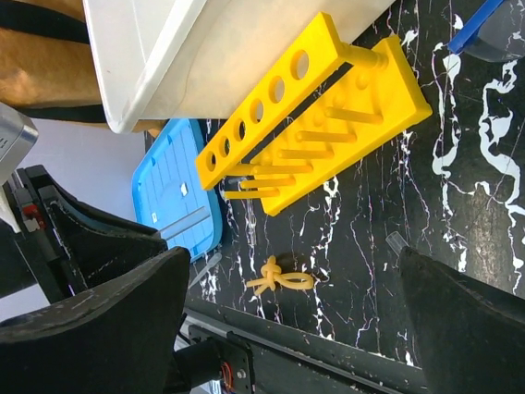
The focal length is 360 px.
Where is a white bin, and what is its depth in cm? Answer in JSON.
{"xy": [181, 50], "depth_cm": 26.2}
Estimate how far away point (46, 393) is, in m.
0.065
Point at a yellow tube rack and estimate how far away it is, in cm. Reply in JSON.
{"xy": [376, 101], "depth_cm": 31.5}
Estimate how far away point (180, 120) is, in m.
0.617
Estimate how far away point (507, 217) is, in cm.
25.8
